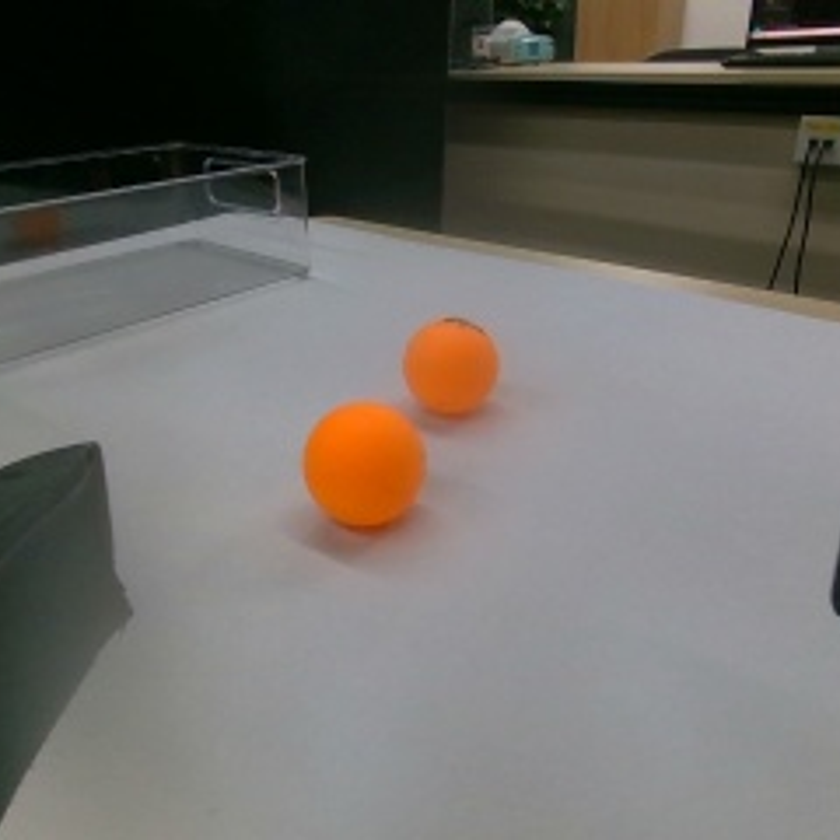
The orange ball at (x=365, y=449) is approximately 4 cm in width.
The z-distance from the camera to the orange ball at (x=365, y=449) is 23 cm.
